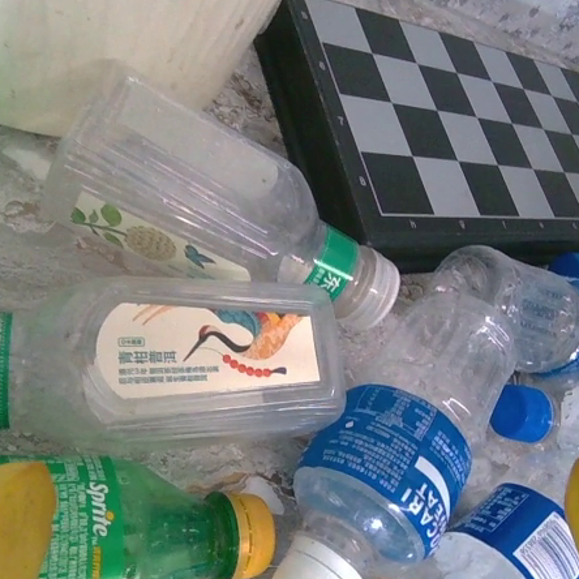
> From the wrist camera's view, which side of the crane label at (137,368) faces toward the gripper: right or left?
right
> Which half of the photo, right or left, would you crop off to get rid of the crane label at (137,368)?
left
